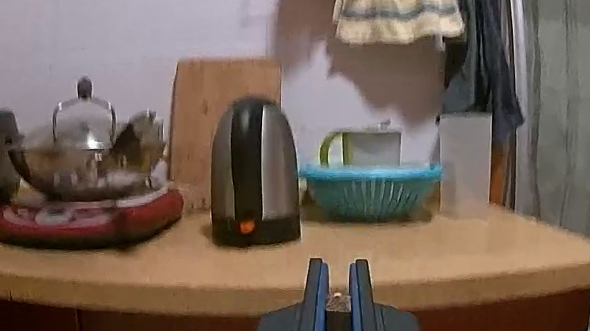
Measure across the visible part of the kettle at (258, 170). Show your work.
Actual size ≈ 13.6 cm
Opposite edges: (211, 173), (297, 169)
Size in the image = √((297 − 211)² + (173 − 169)²) = 86 px
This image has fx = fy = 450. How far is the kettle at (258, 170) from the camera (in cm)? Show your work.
Distance = focal length × actual size / size in the image = 450 × 13.6 / 86 = 71.2 cm
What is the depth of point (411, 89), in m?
1.10
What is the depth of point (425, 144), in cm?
111.2
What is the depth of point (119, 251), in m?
0.62
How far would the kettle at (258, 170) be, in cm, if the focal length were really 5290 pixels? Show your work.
Distance = focal length × actual size / size in the image = 5290 × 13.6 / 86 = 836.6 cm
